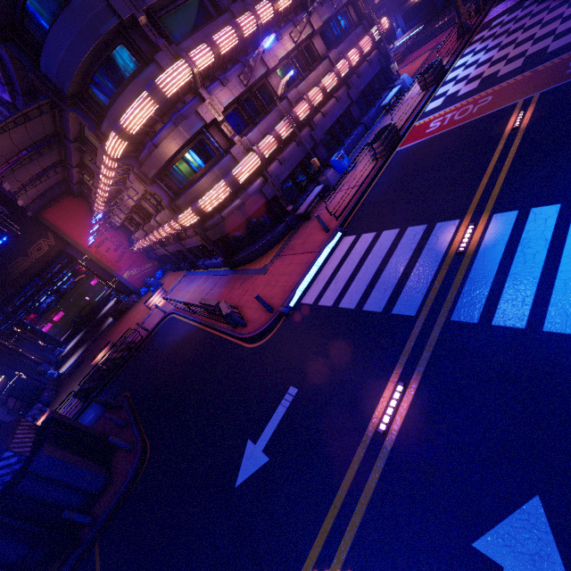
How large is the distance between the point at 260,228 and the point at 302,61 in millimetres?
11021

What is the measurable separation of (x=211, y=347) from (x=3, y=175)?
16445 mm

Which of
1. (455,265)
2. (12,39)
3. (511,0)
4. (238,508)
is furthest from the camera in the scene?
(511,0)

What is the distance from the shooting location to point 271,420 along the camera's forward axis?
8.27 meters

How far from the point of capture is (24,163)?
58.7 feet

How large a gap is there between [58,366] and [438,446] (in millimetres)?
46342

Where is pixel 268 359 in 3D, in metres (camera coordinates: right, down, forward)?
(-0.60, 2.66, 10.33)

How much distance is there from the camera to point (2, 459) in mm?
9844

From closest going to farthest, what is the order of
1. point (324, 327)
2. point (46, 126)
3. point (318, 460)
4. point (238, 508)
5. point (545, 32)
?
point (318, 460), point (238, 508), point (324, 327), point (545, 32), point (46, 126)

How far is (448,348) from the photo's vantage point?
6.41m

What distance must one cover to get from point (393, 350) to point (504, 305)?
2577 millimetres

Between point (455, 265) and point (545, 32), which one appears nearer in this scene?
point (455, 265)

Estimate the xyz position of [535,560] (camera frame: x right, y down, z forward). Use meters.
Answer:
(3.29, 3.62, 3.75)

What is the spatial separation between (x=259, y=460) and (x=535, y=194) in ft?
33.9

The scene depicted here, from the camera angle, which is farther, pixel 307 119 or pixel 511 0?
pixel 511 0

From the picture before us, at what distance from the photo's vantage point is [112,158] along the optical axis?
1464 cm

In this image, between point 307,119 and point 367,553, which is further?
point 307,119

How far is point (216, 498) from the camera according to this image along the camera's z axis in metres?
7.66

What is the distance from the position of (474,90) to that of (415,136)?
134 inches

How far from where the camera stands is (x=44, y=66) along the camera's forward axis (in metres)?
12.5

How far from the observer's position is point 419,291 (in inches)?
316

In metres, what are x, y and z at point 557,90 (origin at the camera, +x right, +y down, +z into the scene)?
(9.74, -6.99, 10.23)

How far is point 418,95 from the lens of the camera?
707 inches
